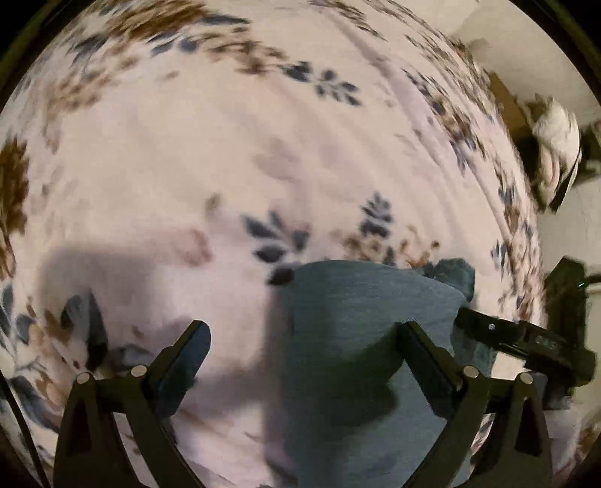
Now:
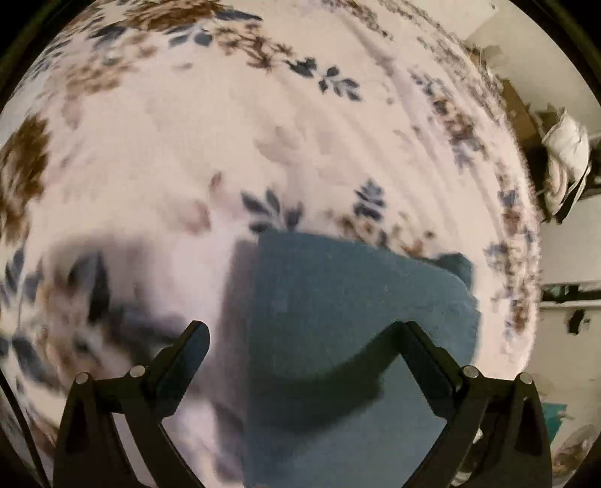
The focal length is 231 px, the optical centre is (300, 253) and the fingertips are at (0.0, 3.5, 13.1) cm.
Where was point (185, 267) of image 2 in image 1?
[188, 302]
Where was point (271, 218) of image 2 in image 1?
[276, 242]
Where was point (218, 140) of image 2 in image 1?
[211, 156]
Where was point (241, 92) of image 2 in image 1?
[233, 101]
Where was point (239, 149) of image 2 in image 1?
[236, 166]
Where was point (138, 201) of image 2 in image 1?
[128, 231]
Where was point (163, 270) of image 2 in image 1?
[164, 308]
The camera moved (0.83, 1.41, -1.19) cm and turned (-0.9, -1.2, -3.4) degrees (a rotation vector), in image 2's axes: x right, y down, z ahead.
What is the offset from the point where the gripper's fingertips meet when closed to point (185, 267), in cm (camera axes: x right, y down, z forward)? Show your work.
Same point in image 1: (188, 302)
Lens distortion: too large to triangulate
Depth by eye ≈ 13.4 cm
Right of the camera ≈ -7.3 cm
Down from the camera ≈ 0.9 cm
From the fingertips = (right, down, depth) − fingertips = (-7.3, 0.9, 13.4) − (0.0, 3.5, 13.1) = (-7.3, -2.6, 0.3) cm
Is that point where the fingertips would close? no
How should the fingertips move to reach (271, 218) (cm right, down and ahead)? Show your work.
Same point in image 1: (276, 242)
Lens distortion: small
Without the rotation = (276, 242) rotated by (0.9, 1.2, 3.4) degrees = (282, 237)
Disparity in y = 237 − 218 = 19 px
Pixels from centre = 237 − 253 = -16 px
Depth = (focal length × move down − pixels from centre × move ahead) / disparity = (231 × 1.41 − (-16) × (-1.19)) / 19 = (325.71 − 19.04) / 19 = 306.67 / 19 = 16.1 cm
Right of the camera = (x − centre x) × depth / focal length = (271 − 300) × 16.1 / 231 = -2.0 cm
Down from the camera = (y − centre y) × depth / focal length = (218 − 253) × 16.1 / 231 = -2.4 cm
From the fingertips = (right, down, depth) − fingertips = (-2.0, -2.4, 16.1) − (0.0, 3.5, 13.1) = (-2.0, -5.9, 3.0) cm
Is that point where the fingertips would close? no
